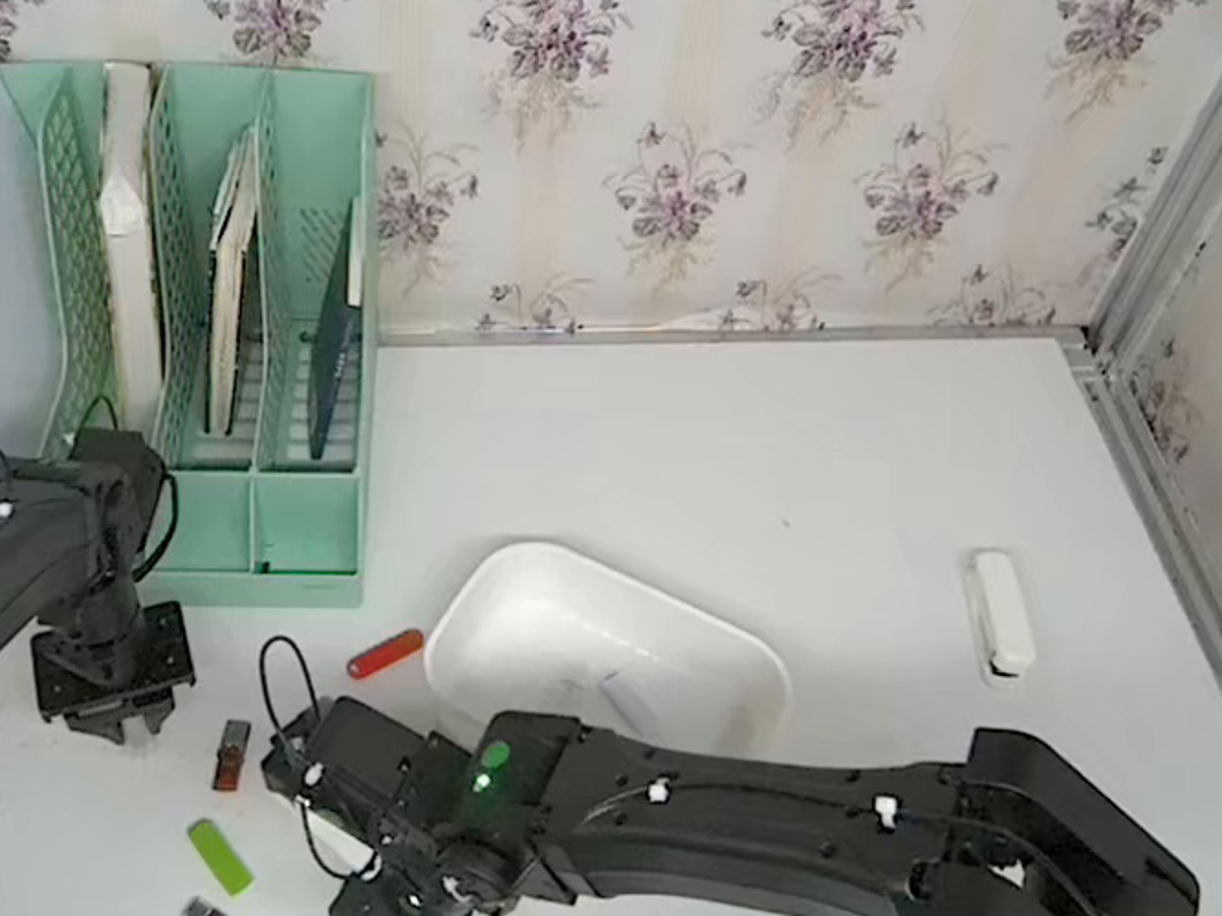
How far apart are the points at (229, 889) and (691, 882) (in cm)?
43.4
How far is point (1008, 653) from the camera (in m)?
0.98
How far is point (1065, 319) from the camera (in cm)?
128.4
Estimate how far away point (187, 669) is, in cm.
88.1
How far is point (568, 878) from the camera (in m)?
0.60
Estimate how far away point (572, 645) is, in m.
1.03
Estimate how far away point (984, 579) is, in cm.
103.1
